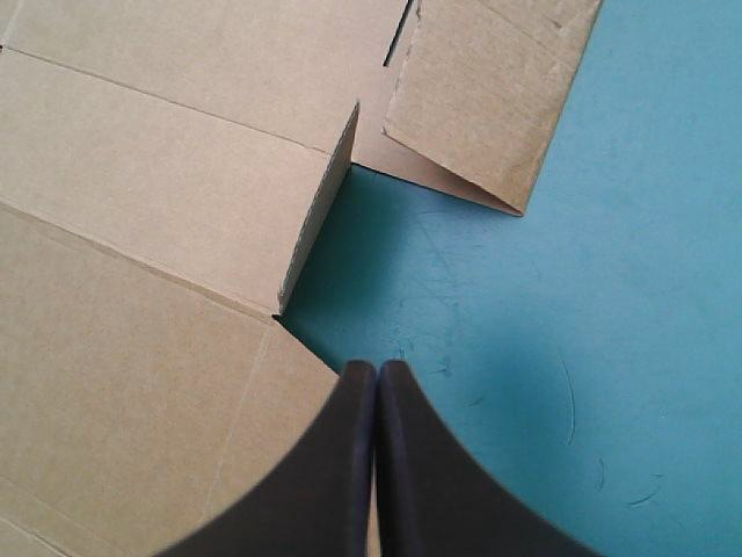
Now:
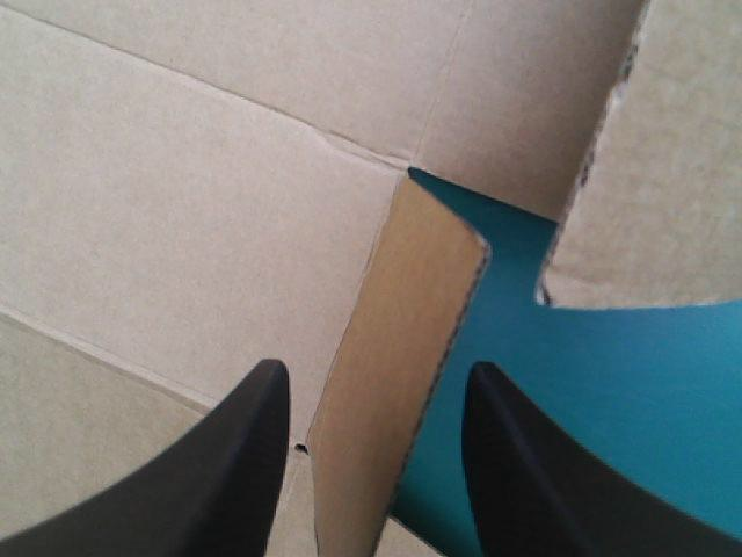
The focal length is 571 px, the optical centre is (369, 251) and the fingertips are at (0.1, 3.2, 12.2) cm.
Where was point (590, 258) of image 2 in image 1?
[404, 123]
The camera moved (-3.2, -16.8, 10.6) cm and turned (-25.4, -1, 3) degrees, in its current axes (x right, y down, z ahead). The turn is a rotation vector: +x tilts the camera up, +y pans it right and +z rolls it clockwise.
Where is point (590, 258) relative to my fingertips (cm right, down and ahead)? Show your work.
In image 1: (404, 123)
Lens distortion: small
Corrected for the turn = (404, 123) rotated by (25.4, 1, -3) degrees = (408, -199)
Shift in y = -199 - 258 = -457 px
Pixels from centre = -199 - 251 = -450 px
Depth = (focal length * move down - pixels from centre * move ahead) / shift = (571 * (-16.8) - (-450) * 10.6) / (-457) = (-9592.8 - (-4770)) / (-457) = -4822.8 / (-457) = 10.6 cm
Right of the camera = (x - centre x) * depth / focal length = (590 - 369) * 10.6 / 571 = 4.1 cm
Down from the camera = (y - centre y) * depth / focal length = (258 - 251) * 10.6 / 571 = 0.1 cm
From the fingertips = (right, down, depth) - fingertips = (4.1, 0.1, 10.6) - (0.1, 3.2, 12.2) = (4.0, -3.1, -1.6) cm
Would the fingertips close on that exact spot? no
